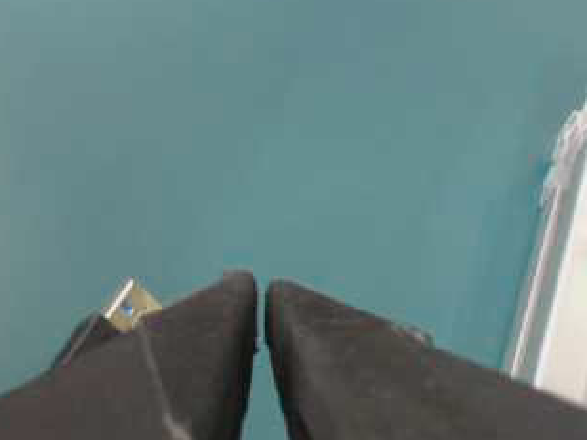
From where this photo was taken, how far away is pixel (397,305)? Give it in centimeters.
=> 26.6cm
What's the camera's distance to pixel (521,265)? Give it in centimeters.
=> 27.8cm
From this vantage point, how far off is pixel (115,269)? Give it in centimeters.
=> 25.8cm
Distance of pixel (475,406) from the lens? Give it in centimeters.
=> 9.2cm
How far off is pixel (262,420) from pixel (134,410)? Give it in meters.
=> 0.158m
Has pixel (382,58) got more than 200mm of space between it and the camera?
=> Yes
